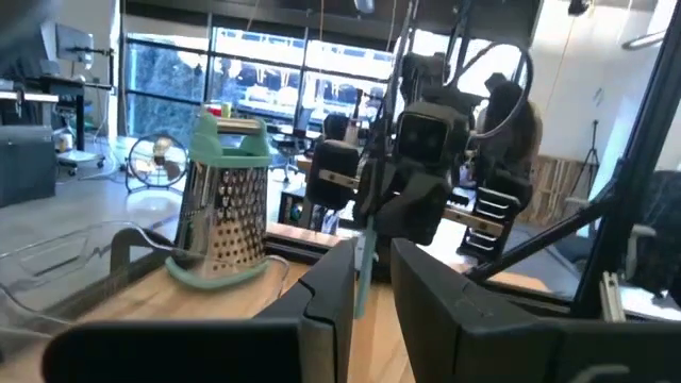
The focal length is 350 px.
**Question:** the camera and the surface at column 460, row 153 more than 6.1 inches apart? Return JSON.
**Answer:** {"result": true}

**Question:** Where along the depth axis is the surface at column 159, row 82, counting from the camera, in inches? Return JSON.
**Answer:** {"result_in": 173.1}

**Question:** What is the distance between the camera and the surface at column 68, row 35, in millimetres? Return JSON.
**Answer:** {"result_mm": 3330}

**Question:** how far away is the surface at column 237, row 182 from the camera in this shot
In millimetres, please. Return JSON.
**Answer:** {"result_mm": 497}

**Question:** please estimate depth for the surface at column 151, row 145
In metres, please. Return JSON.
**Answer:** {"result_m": 3.588}

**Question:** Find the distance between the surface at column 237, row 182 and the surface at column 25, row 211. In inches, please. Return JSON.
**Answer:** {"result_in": 119.4}

